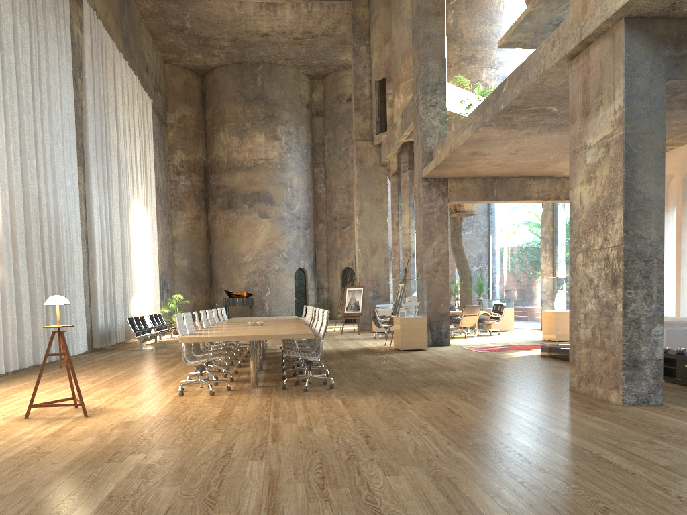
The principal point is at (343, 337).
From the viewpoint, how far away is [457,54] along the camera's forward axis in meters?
16.1

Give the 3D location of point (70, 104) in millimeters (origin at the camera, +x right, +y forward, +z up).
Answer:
(-6101, 13189, 5213)

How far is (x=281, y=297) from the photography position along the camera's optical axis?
26651mm

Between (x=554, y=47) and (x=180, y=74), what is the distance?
22.6 m

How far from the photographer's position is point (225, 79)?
1025 inches

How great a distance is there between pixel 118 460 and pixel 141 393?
135 inches

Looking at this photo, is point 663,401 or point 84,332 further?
point 84,332

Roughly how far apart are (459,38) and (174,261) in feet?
50.8

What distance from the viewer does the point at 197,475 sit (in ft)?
13.1

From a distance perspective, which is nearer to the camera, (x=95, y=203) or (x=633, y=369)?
(x=633, y=369)

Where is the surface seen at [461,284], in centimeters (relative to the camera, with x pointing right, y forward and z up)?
(429, 2135, 190)

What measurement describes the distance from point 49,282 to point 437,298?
820cm

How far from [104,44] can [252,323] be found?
11.2 m

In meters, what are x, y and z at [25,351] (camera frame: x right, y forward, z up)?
(-5.59, 10.34, -0.24)

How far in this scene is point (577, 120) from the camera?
673 cm

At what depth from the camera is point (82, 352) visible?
13508 mm

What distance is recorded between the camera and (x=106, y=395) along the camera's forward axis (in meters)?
7.63

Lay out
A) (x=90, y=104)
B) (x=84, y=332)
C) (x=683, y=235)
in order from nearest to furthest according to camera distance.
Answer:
(x=683, y=235) < (x=84, y=332) < (x=90, y=104)

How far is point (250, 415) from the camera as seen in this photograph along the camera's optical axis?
605cm

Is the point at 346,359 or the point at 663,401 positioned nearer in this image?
the point at 663,401

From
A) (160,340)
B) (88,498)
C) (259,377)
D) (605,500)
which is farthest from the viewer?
(160,340)

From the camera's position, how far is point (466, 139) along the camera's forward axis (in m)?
10.2

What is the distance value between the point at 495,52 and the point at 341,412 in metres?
13.8
